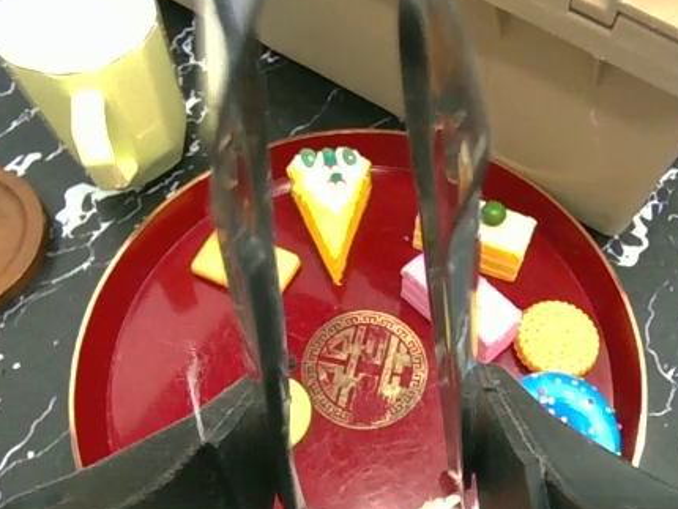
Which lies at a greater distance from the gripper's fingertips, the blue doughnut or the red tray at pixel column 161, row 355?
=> The red tray
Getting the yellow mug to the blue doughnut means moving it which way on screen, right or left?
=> Right
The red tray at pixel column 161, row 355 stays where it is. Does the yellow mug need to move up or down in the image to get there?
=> Down
